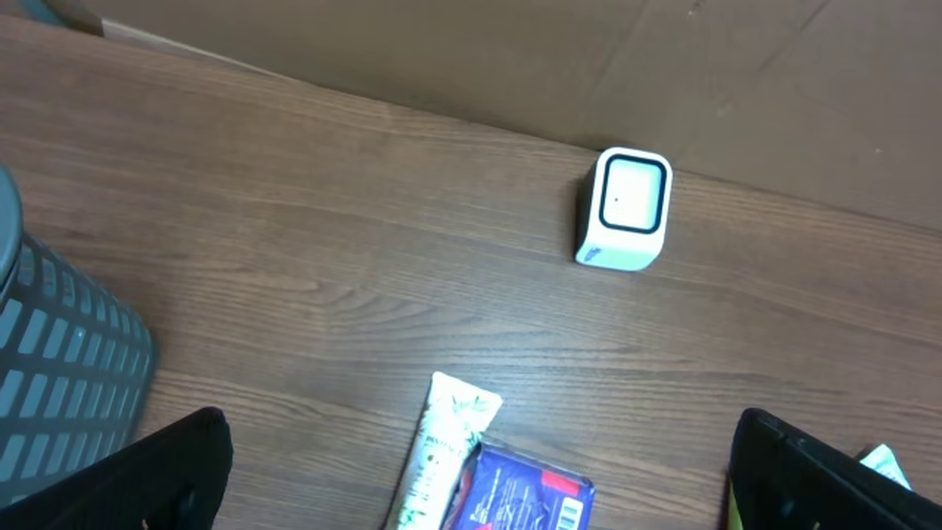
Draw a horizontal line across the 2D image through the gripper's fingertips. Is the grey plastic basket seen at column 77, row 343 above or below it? above
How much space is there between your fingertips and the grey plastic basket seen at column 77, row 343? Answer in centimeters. 36.3cm
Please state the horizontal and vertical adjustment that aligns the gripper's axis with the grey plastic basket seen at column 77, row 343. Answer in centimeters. 27.7cm to the left; 12.2cm down
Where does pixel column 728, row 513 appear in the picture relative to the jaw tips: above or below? below
